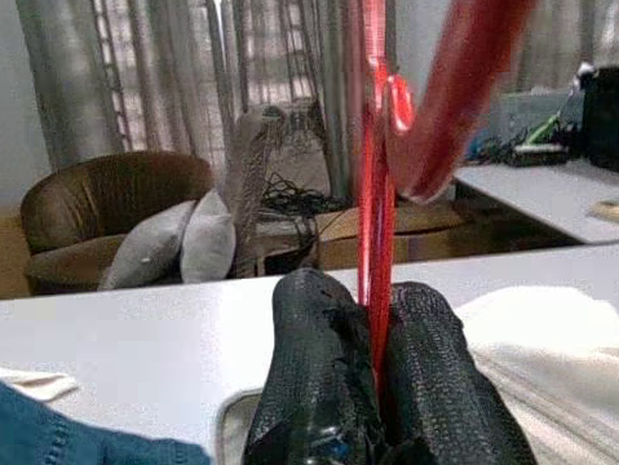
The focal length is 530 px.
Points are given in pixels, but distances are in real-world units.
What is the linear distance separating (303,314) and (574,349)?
0.599ft

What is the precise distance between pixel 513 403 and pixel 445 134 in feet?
0.611

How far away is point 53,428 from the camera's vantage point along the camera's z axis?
328mm

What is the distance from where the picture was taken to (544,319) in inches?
18.34

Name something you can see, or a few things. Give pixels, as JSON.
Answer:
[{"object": "red wire", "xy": [372, 208]}]

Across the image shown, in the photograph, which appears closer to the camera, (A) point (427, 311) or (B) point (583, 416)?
(A) point (427, 311)

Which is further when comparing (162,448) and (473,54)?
(162,448)

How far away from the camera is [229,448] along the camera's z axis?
0.238 meters

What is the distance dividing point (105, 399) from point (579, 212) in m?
0.819

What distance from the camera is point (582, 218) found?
88.0 centimetres

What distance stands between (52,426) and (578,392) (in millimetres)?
303

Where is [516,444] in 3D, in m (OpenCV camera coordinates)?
(0.024, 0.025, 0.060)

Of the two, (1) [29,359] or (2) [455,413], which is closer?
(2) [455,413]

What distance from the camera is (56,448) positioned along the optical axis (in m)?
0.313

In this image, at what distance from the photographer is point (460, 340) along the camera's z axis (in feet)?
0.250

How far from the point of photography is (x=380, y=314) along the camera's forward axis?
0.083 meters

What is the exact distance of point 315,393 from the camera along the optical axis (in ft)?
0.203

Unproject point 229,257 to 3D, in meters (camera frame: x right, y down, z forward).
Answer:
(-0.210, 0.068, 1.396)
